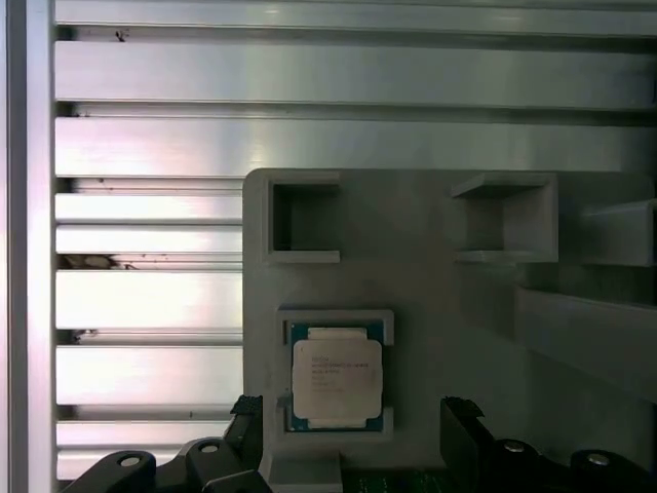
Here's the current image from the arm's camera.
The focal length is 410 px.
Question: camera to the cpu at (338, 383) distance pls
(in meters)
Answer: 0.194

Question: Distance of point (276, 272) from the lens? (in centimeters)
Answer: 20.7

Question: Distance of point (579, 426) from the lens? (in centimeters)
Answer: 21.3

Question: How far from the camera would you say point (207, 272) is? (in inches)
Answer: 8.4

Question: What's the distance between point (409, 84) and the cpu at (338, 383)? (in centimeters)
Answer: 15.8

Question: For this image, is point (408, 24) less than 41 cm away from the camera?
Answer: yes

